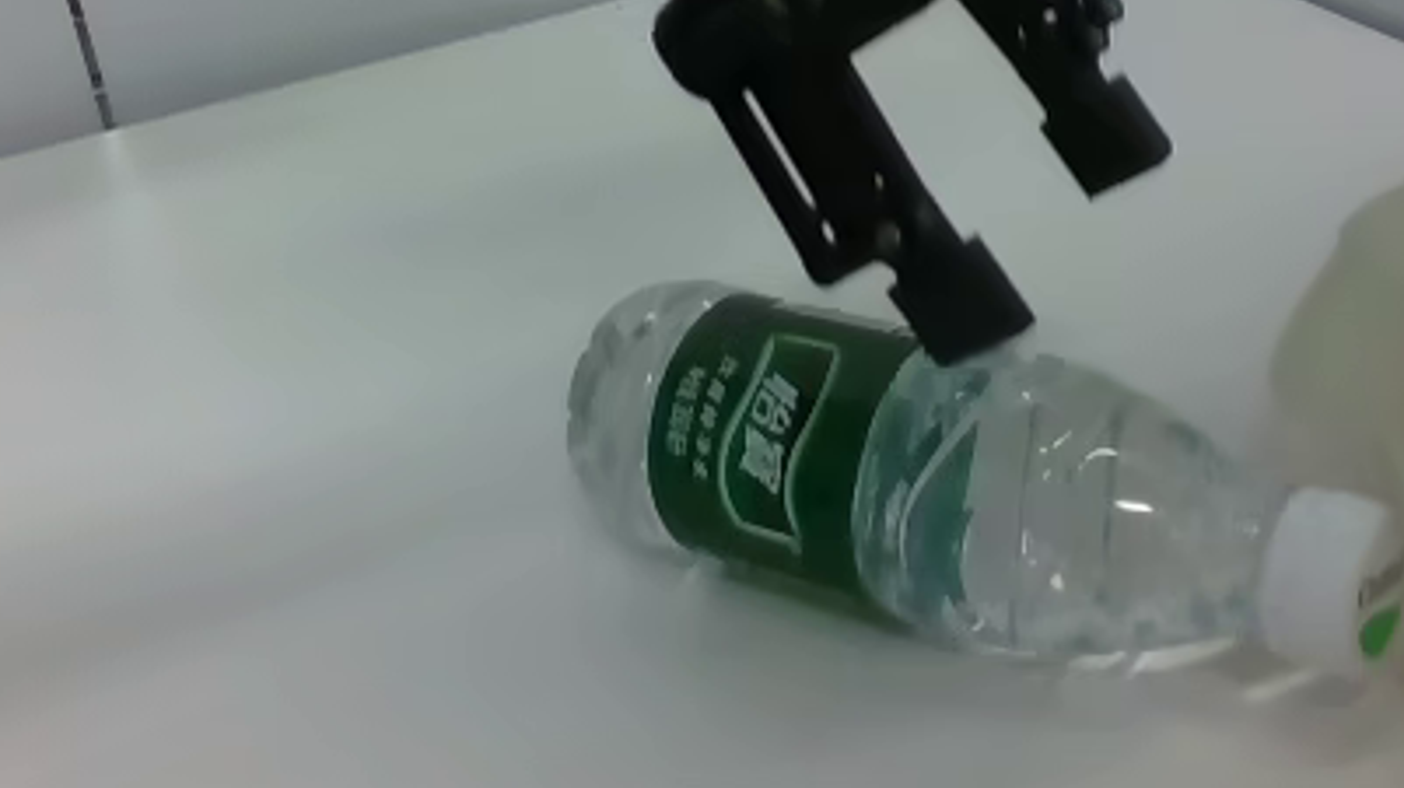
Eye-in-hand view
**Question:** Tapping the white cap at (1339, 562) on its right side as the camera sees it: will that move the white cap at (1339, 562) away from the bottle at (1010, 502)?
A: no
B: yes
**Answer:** A: no

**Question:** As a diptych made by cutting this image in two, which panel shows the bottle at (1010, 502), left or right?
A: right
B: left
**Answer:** A: right

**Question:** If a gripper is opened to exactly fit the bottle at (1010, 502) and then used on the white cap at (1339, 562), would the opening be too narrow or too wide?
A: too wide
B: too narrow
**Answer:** A: too wide

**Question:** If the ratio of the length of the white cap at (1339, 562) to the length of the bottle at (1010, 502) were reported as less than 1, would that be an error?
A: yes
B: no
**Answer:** B: no

